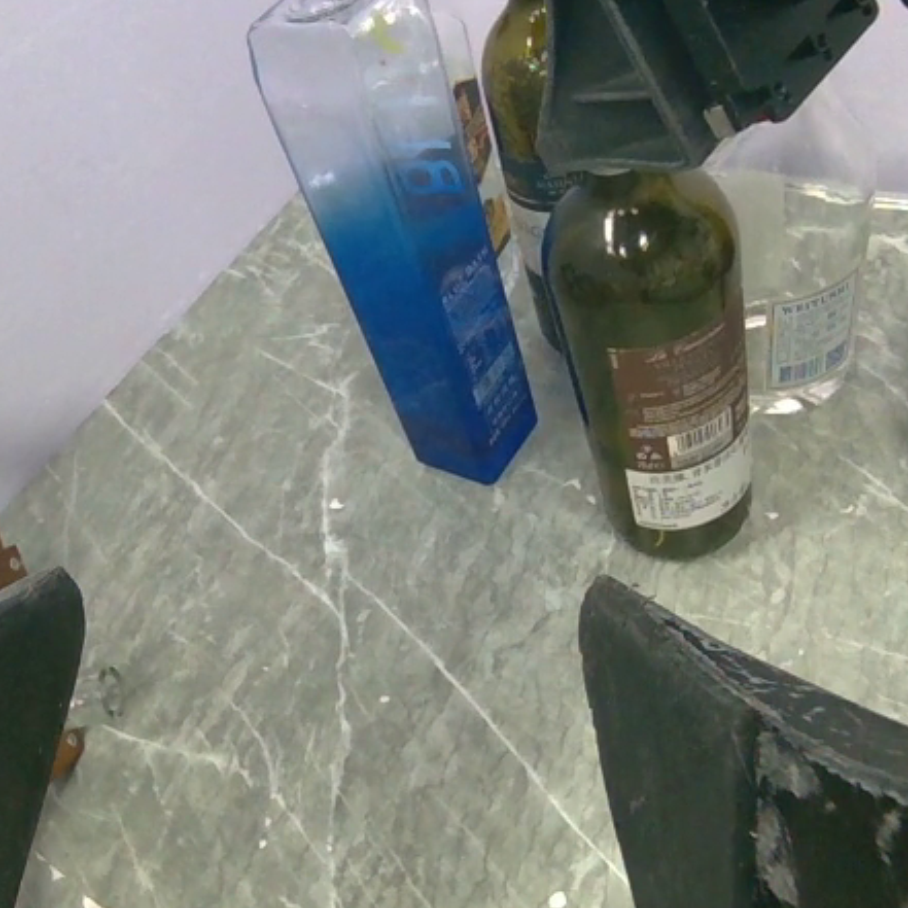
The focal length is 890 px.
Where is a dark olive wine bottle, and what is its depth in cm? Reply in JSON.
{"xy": [641, 229], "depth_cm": 32.4}
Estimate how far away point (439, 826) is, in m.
0.416
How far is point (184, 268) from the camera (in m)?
0.745
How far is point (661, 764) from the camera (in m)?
0.111
